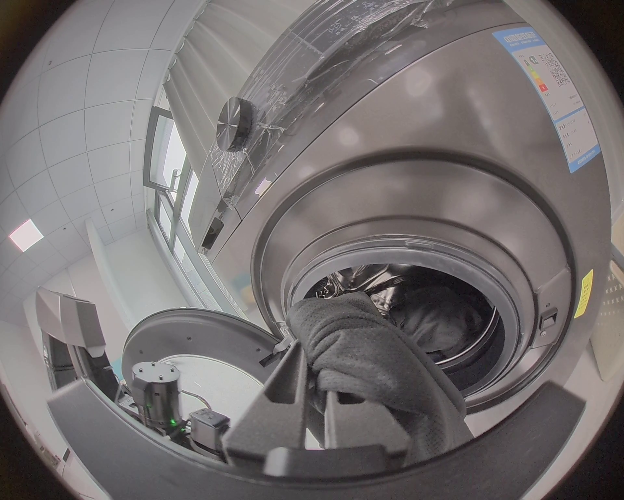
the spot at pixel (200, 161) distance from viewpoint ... 1019 millimeters
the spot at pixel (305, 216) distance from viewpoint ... 169 millimeters
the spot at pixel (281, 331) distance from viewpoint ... 312 millimeters
